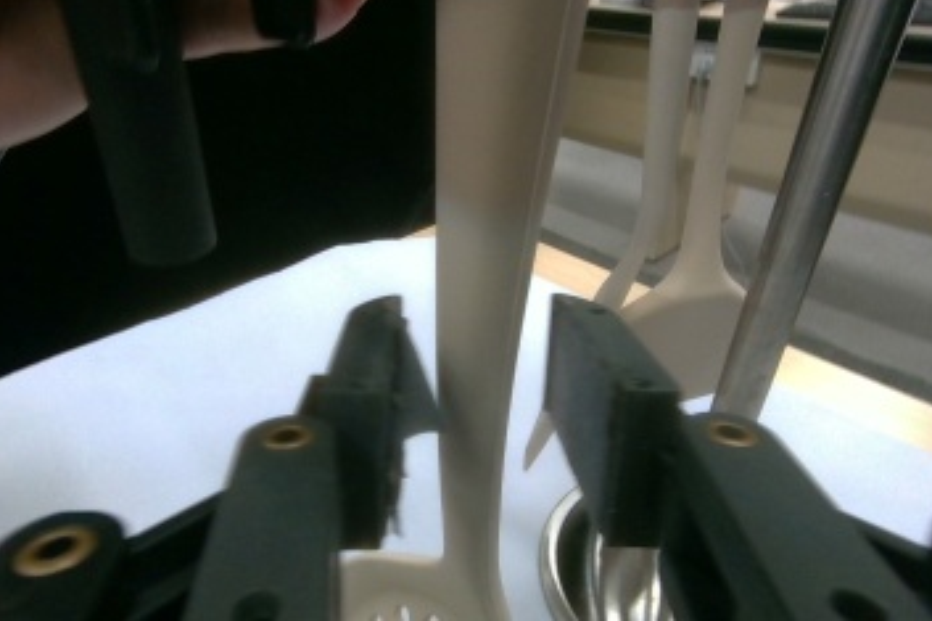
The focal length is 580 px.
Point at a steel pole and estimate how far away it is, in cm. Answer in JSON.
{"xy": [819, 186], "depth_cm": 18.1}
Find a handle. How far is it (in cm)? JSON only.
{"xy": [500, 252], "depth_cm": 8.5}
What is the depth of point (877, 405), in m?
0.435
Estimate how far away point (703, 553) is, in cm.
6.3
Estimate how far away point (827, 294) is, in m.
1.655
